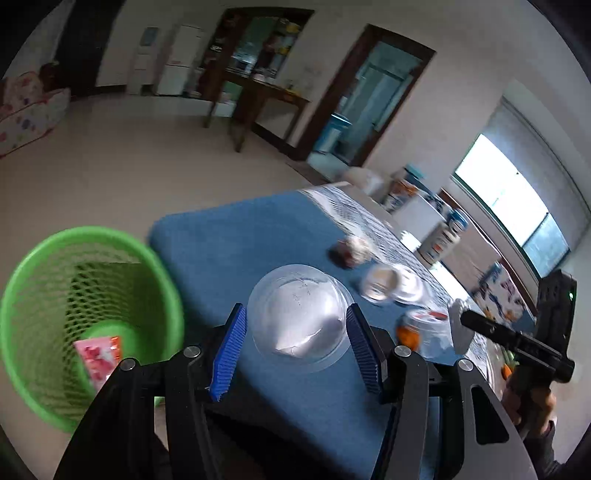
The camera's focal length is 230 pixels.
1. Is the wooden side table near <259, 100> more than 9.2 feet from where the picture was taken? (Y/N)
N.
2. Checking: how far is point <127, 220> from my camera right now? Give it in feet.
3.3 feet.
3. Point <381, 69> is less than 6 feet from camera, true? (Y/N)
N.
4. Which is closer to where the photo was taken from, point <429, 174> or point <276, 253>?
Point <276, 253>.
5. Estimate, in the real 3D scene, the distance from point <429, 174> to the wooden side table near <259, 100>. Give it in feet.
5.9 feet.
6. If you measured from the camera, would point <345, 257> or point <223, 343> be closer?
Point <223, 343>.
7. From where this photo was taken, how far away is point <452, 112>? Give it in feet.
4.8 feet.
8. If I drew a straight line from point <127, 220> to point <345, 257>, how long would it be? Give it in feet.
4.0 feet.
